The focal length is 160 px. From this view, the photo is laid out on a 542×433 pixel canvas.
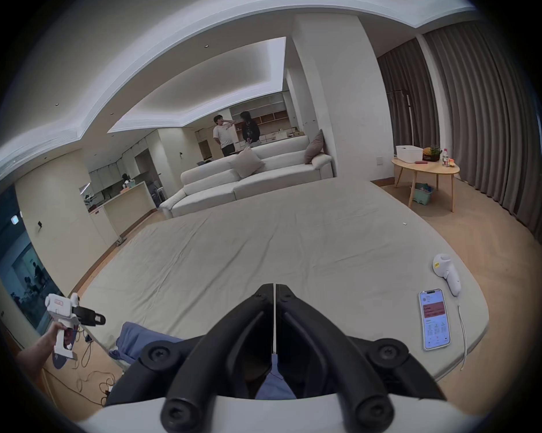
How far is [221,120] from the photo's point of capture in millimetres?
3557

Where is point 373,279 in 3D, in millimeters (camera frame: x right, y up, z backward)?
(264, -162, -352)

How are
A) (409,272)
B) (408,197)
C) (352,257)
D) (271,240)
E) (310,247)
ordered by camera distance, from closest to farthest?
(409,272) → (352,257) → (310,247) → (271,240) → (408,197)

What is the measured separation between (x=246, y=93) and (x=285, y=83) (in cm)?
136.1

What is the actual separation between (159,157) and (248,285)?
5561 mm

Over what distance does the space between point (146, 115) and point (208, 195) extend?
11.351ft

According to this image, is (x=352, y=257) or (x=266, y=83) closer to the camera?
(x=352, y=257)

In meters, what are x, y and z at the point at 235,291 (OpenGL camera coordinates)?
(-0.105, -0.222, -0.446)

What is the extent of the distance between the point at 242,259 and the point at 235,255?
4.7 centimetres

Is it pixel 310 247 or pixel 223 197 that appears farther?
pixel 223 197

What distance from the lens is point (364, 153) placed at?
162.5 cm

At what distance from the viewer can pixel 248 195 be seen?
7.027ft

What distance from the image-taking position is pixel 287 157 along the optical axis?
236.5 cm

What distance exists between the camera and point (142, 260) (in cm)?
75.3

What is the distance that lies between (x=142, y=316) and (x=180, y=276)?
229 millimetres

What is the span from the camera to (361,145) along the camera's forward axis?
62.32 inches

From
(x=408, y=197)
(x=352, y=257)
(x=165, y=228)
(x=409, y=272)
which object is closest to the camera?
(x=409, y=272)

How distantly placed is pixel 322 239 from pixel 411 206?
1.451 metres

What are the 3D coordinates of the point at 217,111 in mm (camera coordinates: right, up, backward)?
(-1931, 3795, -4973)

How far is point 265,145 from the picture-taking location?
96.76 inches

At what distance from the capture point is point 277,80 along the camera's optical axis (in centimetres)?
367.2

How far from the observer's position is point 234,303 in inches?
16.10

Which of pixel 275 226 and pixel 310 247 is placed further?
pixel 275 226
